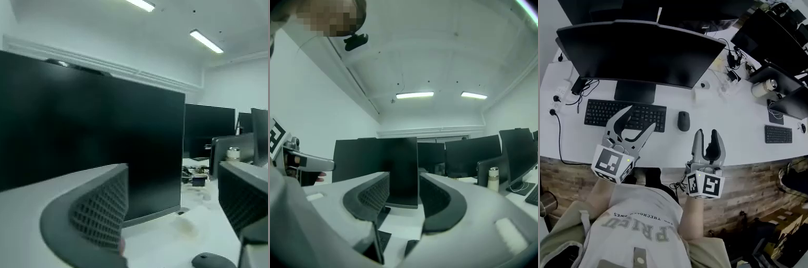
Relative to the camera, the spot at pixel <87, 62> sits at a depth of two hundred eighty-four centimetres.
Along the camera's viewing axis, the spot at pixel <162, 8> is two hundred thirty-eight centimetres out.
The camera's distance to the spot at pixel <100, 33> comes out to two hundred eighty-five centimetres.
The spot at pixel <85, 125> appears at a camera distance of twenty-nine centimetres.
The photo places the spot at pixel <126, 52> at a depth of three hundred sixteen centimetres.
